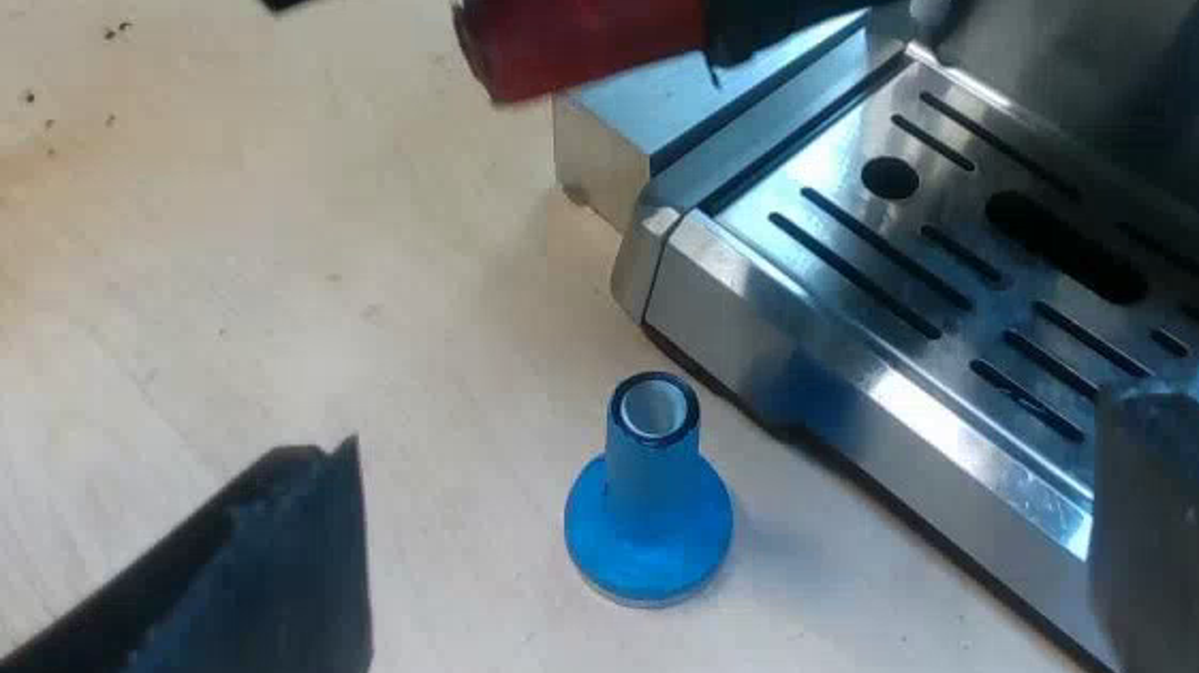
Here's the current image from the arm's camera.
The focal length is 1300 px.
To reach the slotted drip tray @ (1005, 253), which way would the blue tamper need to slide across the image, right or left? right
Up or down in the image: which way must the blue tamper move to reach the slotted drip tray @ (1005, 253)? up
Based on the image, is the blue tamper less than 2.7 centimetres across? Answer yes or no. no
